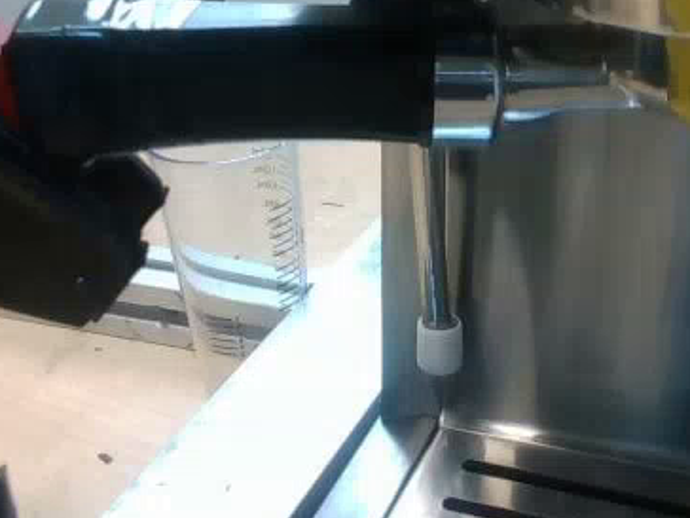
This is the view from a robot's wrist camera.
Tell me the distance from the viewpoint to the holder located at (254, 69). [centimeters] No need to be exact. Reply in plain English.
Roughly 20 cm.

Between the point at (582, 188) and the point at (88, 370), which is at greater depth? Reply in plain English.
Probably the point at (88, 370).

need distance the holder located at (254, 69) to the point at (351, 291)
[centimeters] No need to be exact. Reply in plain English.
About 22 cm apart.

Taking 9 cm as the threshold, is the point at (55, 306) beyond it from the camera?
Yes.

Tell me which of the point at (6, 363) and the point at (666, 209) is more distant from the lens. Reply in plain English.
The point at (6, 363) sits farther back.

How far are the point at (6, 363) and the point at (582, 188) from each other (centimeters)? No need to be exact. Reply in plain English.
It comes to 29 cm.

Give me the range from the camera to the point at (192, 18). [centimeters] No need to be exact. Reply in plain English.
Maybe 21 cm.

